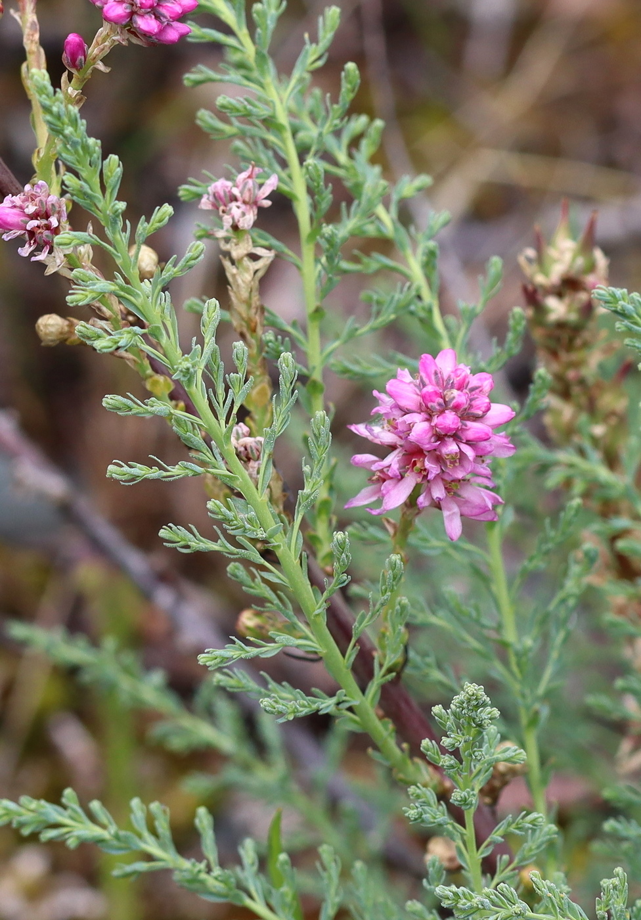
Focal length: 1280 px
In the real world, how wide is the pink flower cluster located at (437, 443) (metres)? 0.022 m
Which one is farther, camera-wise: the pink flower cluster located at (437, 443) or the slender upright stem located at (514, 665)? the slender upright stem
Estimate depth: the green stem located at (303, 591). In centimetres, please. 14.9 cm
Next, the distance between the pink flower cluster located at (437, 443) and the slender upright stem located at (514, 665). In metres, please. 0.049 m
